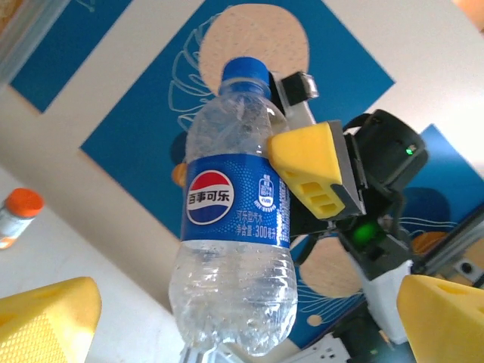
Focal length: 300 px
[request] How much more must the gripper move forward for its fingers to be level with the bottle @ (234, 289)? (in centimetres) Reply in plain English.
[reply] Only counting the approach direction, the bottle @ (234, 289) is forward of the fingertip plane by 2.5 centimetres.
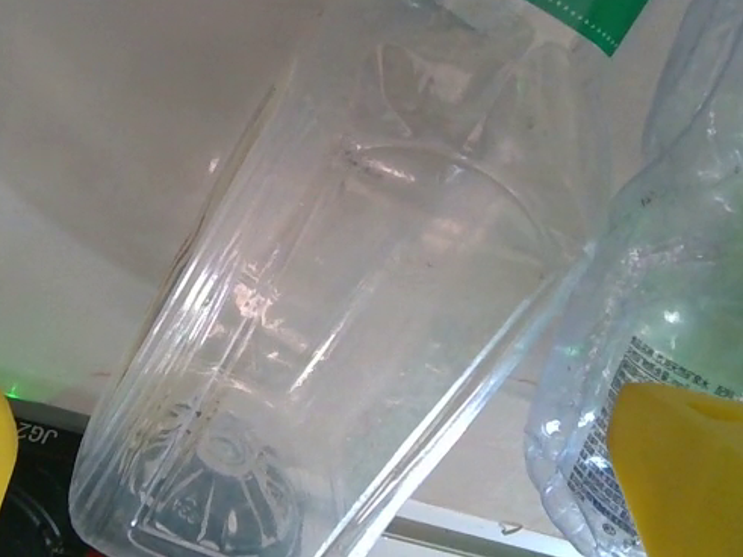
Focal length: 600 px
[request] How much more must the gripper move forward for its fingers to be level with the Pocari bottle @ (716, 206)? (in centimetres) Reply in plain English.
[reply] Only counting the approach direction, the Pocari bottle @ (716, 206) is forward of the fingertip plane by 5.2 centimetres.
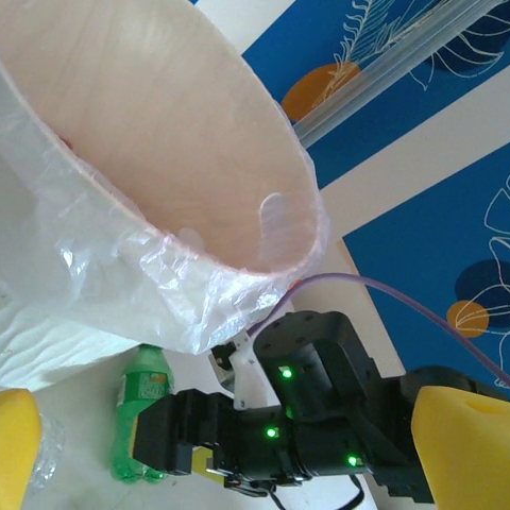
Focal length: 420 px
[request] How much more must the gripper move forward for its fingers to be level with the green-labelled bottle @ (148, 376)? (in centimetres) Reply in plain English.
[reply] Only counting the approach direction, the green-labelled bottle @ (148, 376) is forward of the fingertip plane by 26.2 centimetres.
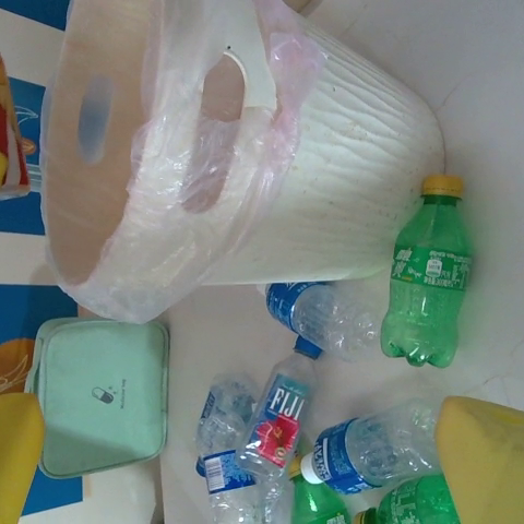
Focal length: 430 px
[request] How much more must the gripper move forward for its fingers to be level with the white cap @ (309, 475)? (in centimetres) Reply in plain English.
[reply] Only counting the approach direction, the white cap @ (309, 475) is forward of the fingertip plane by 23.0 centimetres.
